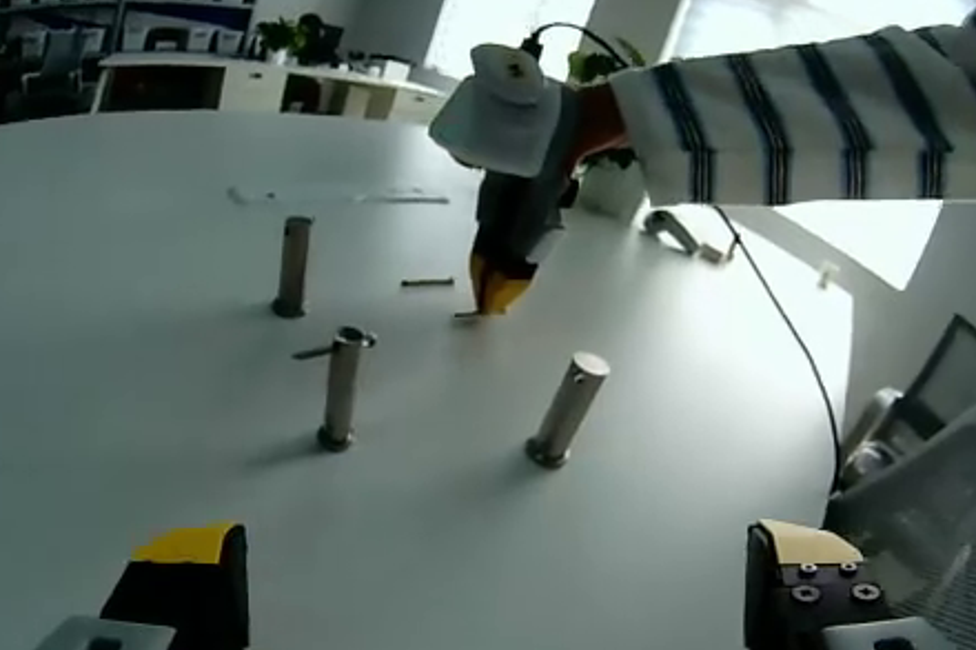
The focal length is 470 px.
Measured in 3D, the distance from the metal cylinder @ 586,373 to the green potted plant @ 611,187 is 741 millimeters.
